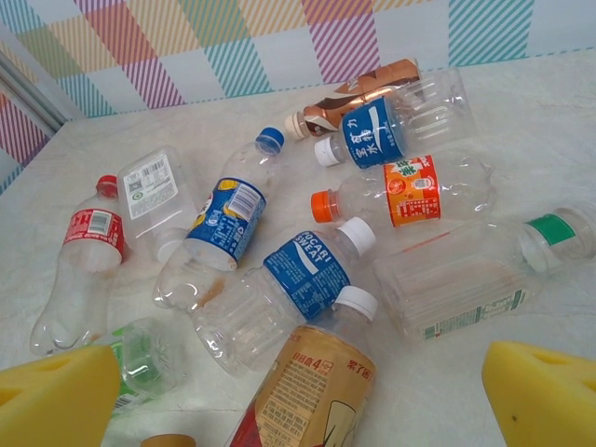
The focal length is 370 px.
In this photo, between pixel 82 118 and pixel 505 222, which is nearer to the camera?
pixel 505 222

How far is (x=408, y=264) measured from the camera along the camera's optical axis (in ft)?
0.87

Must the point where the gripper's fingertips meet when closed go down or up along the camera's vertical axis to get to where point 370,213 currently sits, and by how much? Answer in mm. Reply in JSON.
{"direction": "up", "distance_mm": 45}

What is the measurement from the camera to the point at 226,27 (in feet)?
1.71

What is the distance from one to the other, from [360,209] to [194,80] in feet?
1.41

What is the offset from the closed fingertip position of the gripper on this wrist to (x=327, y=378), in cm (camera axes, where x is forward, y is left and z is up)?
(12.9, -1.9, -5.9)

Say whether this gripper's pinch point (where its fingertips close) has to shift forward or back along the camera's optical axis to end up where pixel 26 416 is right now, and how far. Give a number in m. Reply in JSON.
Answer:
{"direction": "back", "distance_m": 0.030}

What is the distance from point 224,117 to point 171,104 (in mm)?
168

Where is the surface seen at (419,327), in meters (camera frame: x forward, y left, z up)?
(0.247, -0.085, -0.070)

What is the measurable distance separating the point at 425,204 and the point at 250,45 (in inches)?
14.96

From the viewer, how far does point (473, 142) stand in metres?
0.38

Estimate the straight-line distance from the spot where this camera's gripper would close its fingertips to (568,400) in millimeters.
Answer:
55

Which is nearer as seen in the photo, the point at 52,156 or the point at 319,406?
the point at 319,406

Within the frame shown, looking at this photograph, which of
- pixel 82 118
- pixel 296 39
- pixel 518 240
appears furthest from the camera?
pixel 82 118

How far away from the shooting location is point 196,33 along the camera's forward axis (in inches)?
21.23

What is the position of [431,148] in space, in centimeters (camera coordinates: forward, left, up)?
(37.8, -14.3, 7.9)

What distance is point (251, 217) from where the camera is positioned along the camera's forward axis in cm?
36.5

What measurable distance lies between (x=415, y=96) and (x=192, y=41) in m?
0.36

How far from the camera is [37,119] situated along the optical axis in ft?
2.49

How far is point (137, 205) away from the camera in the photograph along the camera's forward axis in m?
0.41

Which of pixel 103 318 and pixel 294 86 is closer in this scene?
pixel 103 318

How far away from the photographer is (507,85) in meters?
0.41

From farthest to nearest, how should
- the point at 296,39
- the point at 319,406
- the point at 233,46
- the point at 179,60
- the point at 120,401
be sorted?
the point at 179,60 > the point at 233,46 > the point at 296,39 > the point at 120,401 > the point at 319,406

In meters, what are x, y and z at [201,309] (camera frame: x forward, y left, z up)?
(0.284, 0.071, -0.066)

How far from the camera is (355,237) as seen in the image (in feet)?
0.98

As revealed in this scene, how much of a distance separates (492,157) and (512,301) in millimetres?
171

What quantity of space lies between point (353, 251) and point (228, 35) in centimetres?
40.3
